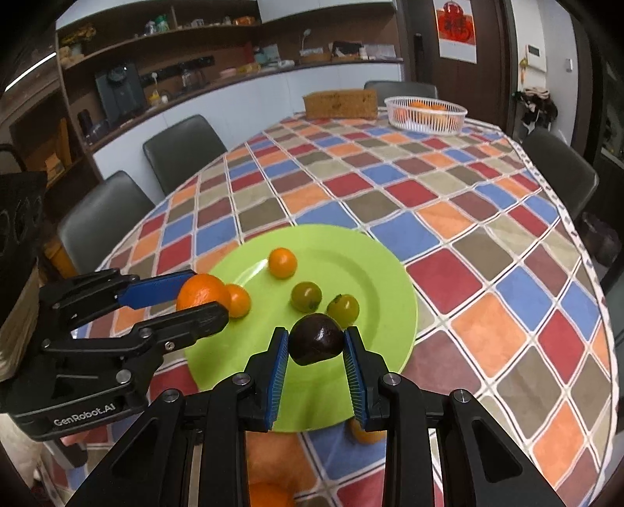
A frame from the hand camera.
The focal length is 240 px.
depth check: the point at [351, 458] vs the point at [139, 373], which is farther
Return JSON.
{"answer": "point at [351, 458]"}
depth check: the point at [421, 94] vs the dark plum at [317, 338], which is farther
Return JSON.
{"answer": "point at [421, 94]"}
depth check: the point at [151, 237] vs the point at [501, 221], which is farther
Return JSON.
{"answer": "point at [151, 237]"}
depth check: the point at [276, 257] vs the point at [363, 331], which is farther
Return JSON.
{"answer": "point at [276, 257]"}
